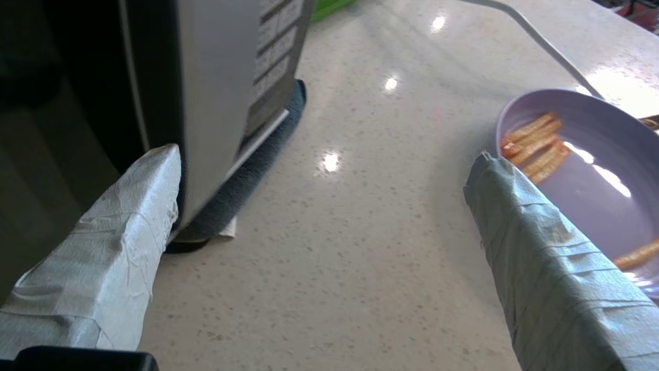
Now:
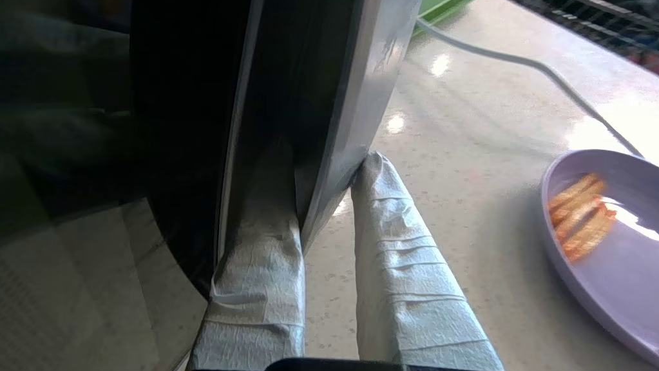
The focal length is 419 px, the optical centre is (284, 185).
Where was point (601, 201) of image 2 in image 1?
[556, 139]
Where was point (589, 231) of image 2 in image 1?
[540, 165]
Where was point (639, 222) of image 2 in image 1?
[591, 159]
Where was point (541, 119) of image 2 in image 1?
[509, 62]
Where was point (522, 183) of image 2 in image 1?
[484, 122]
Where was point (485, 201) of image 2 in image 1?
[445, 138]
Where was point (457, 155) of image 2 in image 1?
[421, 95]
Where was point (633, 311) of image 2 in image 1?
hidden
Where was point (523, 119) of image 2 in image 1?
[491, 62]
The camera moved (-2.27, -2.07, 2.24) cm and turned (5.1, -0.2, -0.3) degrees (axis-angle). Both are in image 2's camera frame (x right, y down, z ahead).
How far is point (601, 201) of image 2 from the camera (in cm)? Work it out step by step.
Match in image 1: (556, 139)
Lens distortion: small
Corrected for the turn = (556, 139) rotated by (-5.1, 0.2, 0.3) degrees = (557, 178)
Parallax in x = 557 - 601 = -44 px
Pixels from centre = 557 - 284 = 273 px
Depth = (focal length * move right - pixels from centre * move ahead) / parallax = (419 * (-2.27) - 273 * 2.24) / (-44) = (-951.13 - 611.52) / (-44) = -1562.65 / (-44) = 35.5 cm
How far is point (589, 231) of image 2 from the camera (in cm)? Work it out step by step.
Match in image 1: (540, 165)
Lens distortion: small
Corrected for the turn = (540, 165) rotated by (-5.1, 0.2, 0.3) degrees = (542, 204)
Parallax in x = 542 - 589 = -47 px
Pixels from centre = 542 - 284 = 258 px
Depth = (focal length * move right - pixels from centre * move ahead) / parallax = (419 * (-2.27) - 258 * 2.24) / (-47) = (-951.13 - 577.92) / (-47) = -1529.05 / (-47) = 32.5 cm
